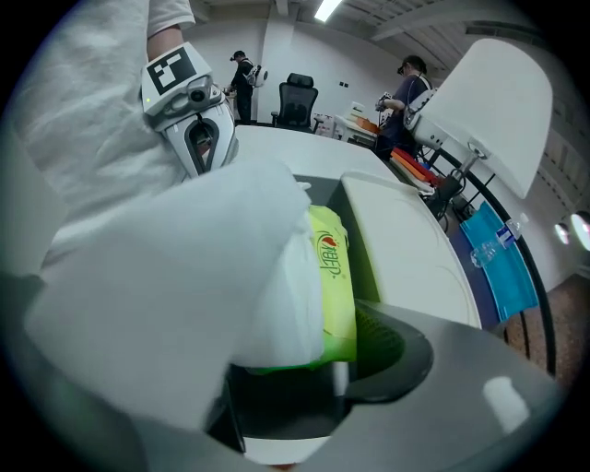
the surface at <418, 242> depth estimate:
123 mm
estimated depth of the surface at <313, 158>:
356 mm
distant one of the surface at <306, 120>, the surface at <287, 162>:
the surface at <306, 120>
depth of the surface at <329, 153>:
401 mm
viewer distance to the surface at <204, 167>:
151 mm
the surface at <194, 154> observed depth:
142 mm
line length the surface at <418, 242> to the surface at <306, 120>:
2069 mm
